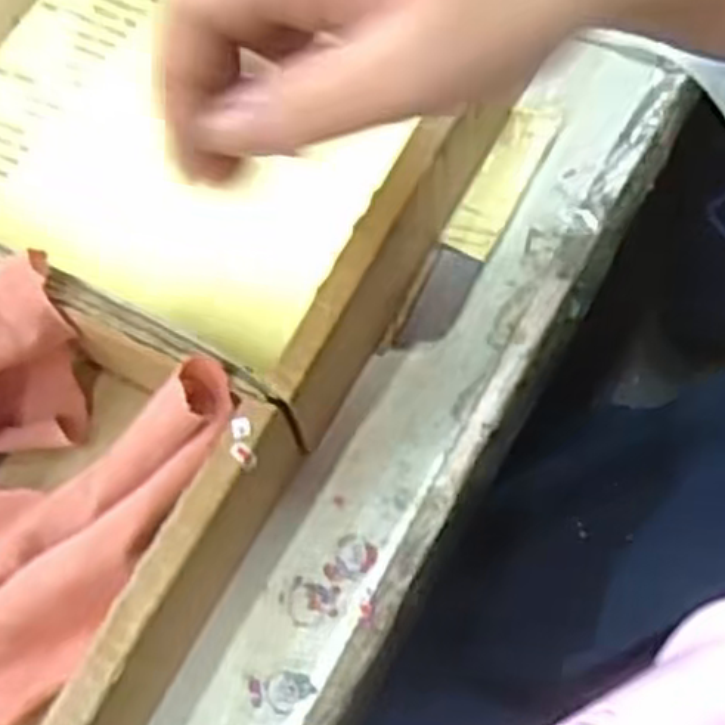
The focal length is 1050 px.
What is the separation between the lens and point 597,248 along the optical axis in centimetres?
41.1

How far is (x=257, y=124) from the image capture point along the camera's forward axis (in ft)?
0.916

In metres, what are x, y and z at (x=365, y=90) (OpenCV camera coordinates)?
(0.001, -0.064, 0.265)

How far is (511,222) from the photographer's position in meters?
0.413

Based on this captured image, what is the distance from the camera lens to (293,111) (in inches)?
10.76

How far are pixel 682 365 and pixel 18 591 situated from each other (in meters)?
0.921

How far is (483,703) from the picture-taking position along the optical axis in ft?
1.385

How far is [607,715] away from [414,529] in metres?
0.108

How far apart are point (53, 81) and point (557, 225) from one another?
205mm

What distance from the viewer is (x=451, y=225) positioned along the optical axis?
1.345ft

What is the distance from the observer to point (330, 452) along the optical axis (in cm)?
38.3

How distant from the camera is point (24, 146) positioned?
42.2 cm

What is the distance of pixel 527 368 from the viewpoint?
391 mm

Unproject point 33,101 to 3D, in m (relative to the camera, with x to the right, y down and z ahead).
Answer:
(-0.127, -0.099, 0.431)

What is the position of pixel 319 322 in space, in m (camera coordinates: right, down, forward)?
(-0.013, -0.012, 0.343)

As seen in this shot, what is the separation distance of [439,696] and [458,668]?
0.047ft

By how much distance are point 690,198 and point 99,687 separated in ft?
2.589

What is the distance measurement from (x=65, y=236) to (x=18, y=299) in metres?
0.066
